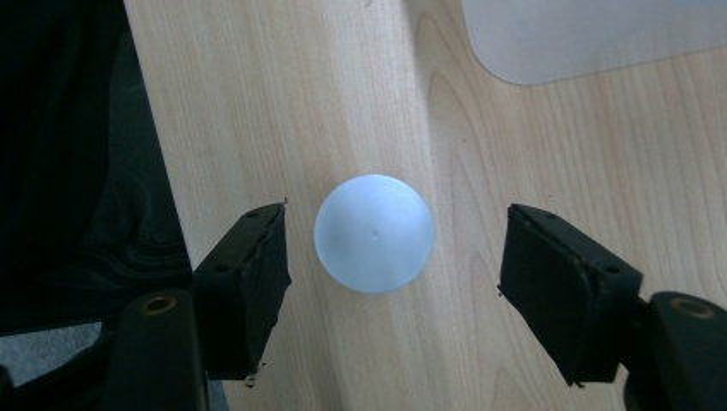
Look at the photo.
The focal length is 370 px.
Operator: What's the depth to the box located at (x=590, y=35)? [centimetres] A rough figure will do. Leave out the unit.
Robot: 18
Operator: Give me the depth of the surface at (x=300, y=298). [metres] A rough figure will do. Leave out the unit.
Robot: 0.18
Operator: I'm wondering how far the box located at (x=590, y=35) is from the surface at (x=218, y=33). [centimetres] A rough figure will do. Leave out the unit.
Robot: 18
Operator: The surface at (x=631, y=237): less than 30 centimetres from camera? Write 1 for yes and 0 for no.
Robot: 1
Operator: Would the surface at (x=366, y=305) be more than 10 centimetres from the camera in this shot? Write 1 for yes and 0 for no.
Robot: 1
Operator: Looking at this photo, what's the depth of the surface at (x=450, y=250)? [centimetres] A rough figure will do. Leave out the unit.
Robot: 18
